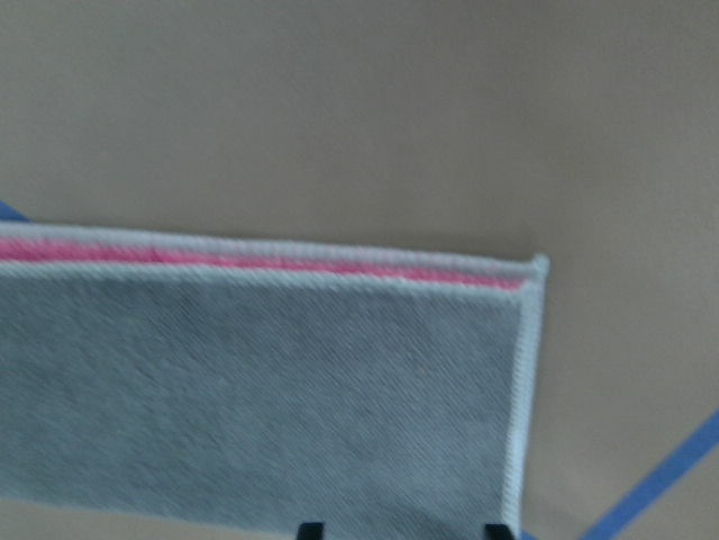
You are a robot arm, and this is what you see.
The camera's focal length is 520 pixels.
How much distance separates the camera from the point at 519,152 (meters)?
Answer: 0.175 meters, roughly.
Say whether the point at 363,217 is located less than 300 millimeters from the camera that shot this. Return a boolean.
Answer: true
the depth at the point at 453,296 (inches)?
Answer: Maybe 7.5 inches.
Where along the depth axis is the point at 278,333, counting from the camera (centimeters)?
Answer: Estimated at 20.1 centimeters.
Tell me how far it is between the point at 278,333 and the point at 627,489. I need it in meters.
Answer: Roughly 0.155 meters in a straight line.
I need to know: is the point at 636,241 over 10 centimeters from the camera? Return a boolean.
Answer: true
